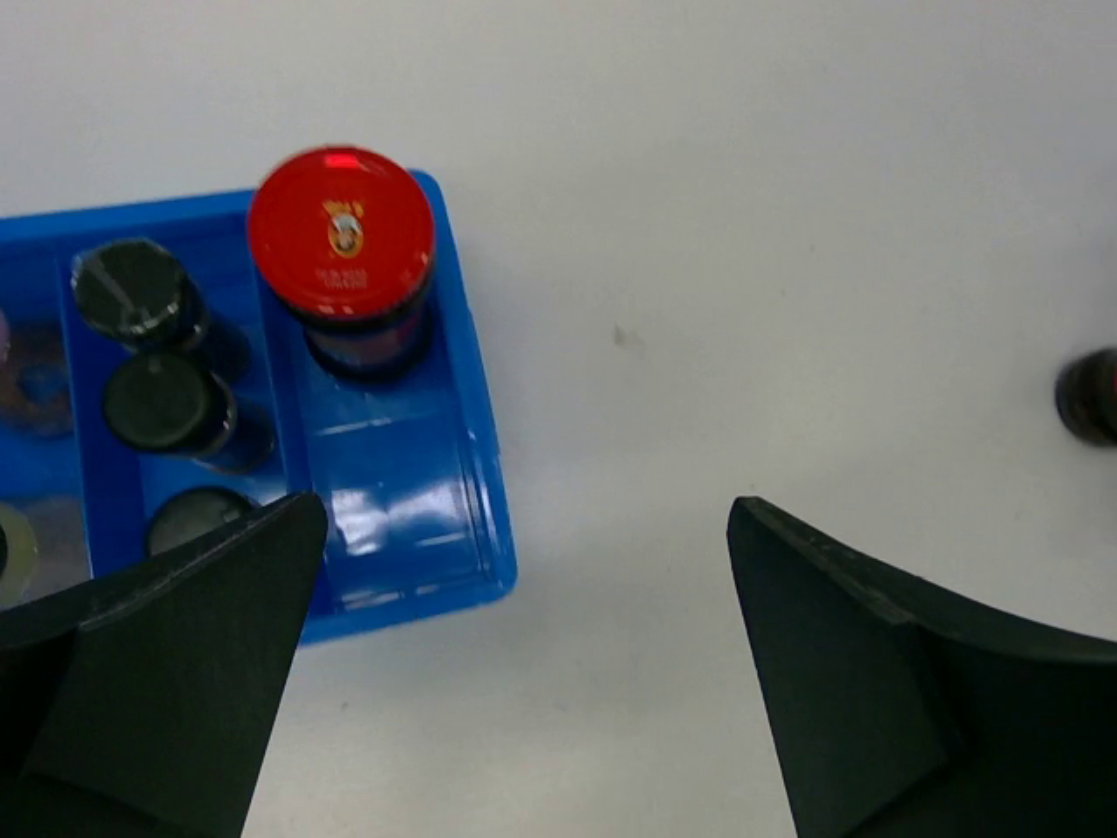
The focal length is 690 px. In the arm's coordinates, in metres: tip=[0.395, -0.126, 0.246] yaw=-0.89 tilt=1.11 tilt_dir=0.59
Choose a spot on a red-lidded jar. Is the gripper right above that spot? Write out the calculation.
Red-lidded jar: pixel (339, 219)
Where the gripper would land: (466, 551)
Gap right in the picture ~ -0.058 m
Gap up in the picture ~ 0.110 m
Picture right, in the arm's axes = (cos(yaw), sin(yaw)) = (cos(-0.89), sin(-0.89)) = (0.629, -0.777)
Picture up, in the arm's axes = (-sin(yaw), cos(yaw)) = (0.777, 0.629)
Move = gap right * picture right + gap up * picture up = -0.058 * (0.629, -0.777) + 0.110 * (0.777, 0.629) = (0.049, 0.114) m
New position = tip + move = (0.395, -0.126) + (0.049, 0.114) = (0.444, -0.012) m
Distance to move = sqrt(0.049**2 + 0.114**2) = 0.124 m
Lined up (within 0.02 m)? 0.124 >= 0.02, so no
